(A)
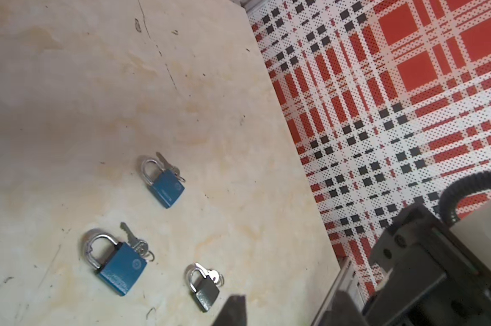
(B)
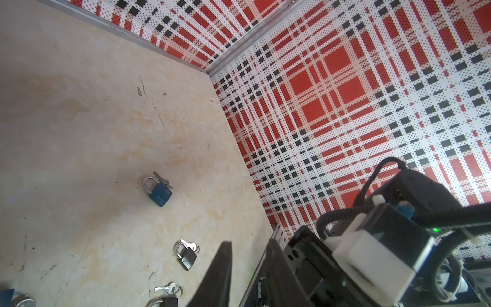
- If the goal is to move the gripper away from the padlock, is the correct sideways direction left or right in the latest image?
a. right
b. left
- a. right
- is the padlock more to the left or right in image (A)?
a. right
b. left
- b. left
